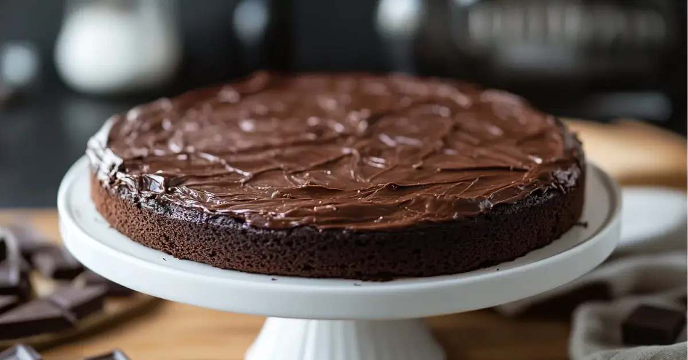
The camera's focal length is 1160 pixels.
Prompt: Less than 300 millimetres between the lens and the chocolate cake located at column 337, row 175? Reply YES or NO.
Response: NO

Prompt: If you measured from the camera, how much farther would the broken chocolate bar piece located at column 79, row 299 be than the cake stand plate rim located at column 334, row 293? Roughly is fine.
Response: 150 millimetres

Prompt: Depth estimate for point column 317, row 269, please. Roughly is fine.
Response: 514 millimetres

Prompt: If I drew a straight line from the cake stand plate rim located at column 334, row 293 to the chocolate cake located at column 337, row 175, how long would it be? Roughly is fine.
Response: 81 millimetres

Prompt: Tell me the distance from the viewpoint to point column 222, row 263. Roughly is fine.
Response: 525 millimetres

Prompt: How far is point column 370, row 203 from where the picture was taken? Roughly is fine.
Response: 519 millimetres

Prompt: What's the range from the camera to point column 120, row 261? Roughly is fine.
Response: 527 millimetres

